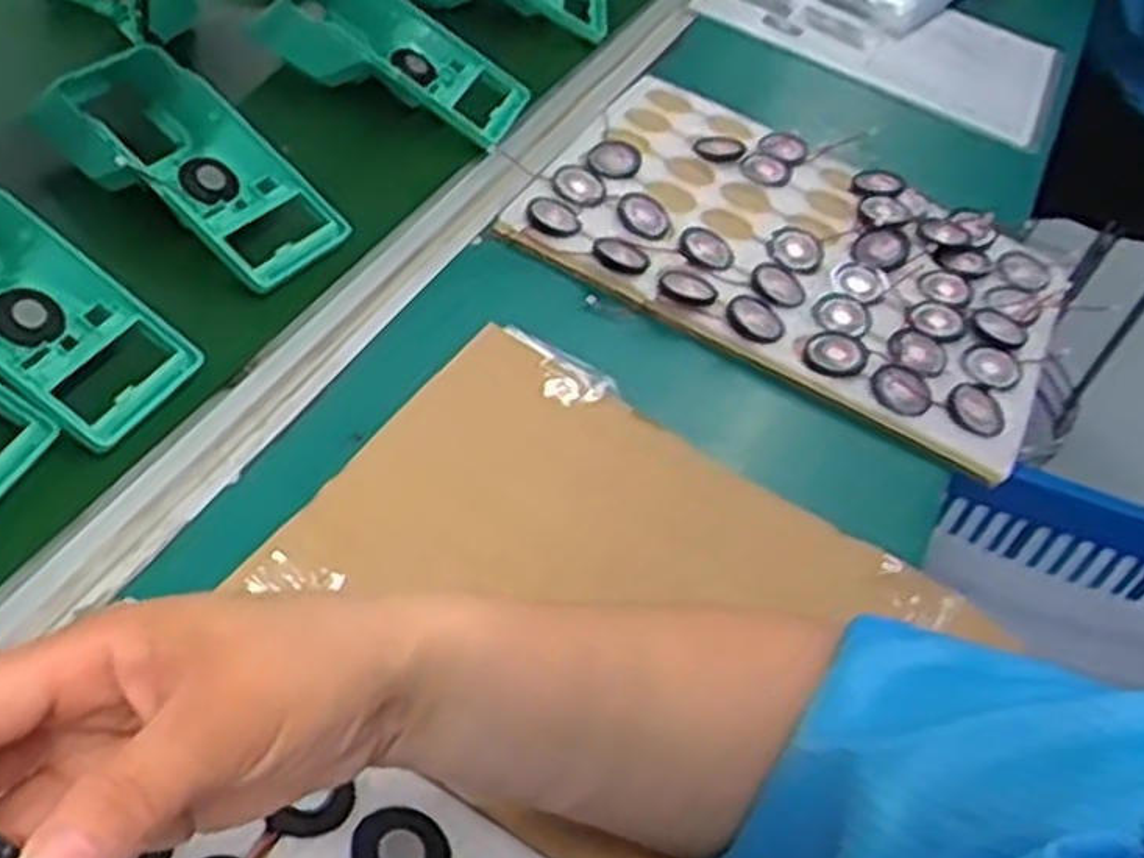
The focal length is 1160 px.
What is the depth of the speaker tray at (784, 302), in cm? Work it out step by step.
Endpoints: (569, 150), (1038, 383)
Physical span ≈ 33.4 cm
Apparent span = √((1038 - 569)² + (383 - 150)²) = 524 px
Distance from the camera = focal length × physical span / apparent span = 1160 × 33.4 / 524 = 73.9 cm
